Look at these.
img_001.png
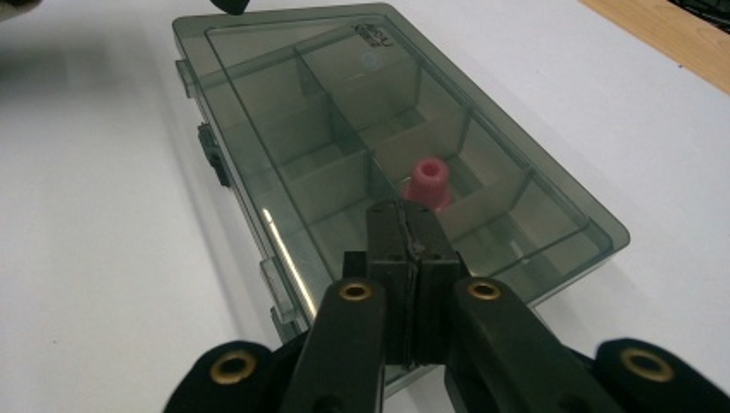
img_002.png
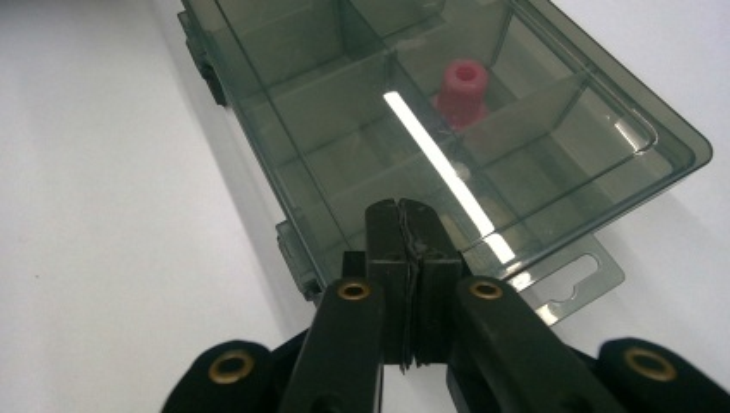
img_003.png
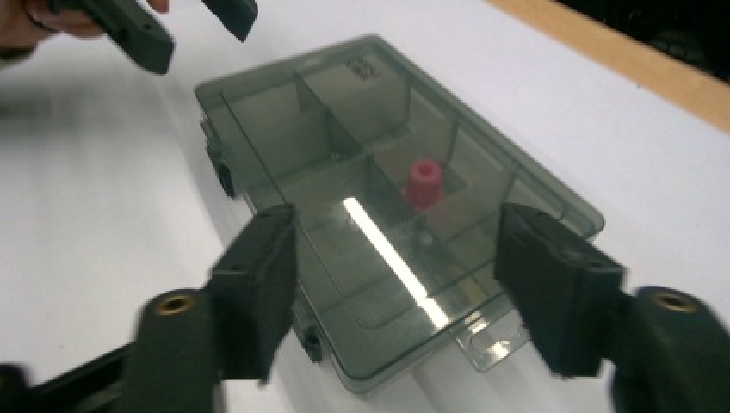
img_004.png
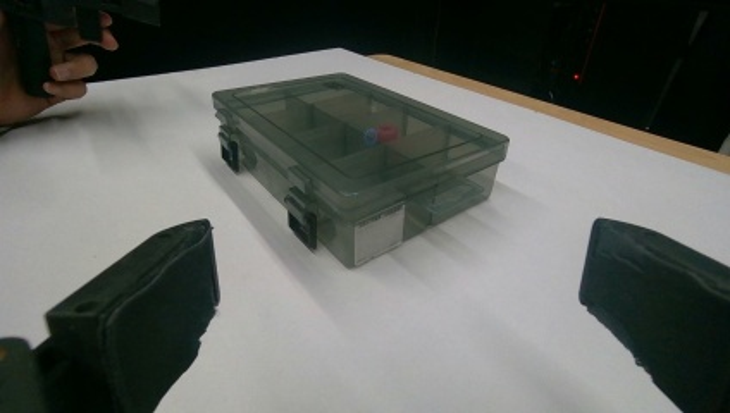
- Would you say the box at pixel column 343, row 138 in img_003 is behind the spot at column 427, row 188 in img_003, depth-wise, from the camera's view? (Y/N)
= Y
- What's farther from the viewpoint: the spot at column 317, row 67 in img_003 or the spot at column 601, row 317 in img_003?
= spot at column 317, row 67 in img_003
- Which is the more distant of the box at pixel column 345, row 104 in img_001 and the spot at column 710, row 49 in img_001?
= spot at column 710, row 49 in img_001
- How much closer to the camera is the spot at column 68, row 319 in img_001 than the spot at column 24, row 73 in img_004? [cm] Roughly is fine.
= 15
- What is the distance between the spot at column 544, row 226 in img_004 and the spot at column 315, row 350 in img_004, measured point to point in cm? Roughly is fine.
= 17
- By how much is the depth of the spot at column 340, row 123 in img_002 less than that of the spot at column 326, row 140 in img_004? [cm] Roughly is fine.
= 10
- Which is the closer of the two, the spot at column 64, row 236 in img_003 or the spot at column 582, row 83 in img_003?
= spot at column 64, row 236 in img_003
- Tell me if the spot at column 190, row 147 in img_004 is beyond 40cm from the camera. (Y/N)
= N
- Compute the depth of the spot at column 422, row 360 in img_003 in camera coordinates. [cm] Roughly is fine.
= 18
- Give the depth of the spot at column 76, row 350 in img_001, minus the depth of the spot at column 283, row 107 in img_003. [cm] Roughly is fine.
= -5
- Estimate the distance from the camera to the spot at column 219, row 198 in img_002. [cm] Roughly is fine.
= 17
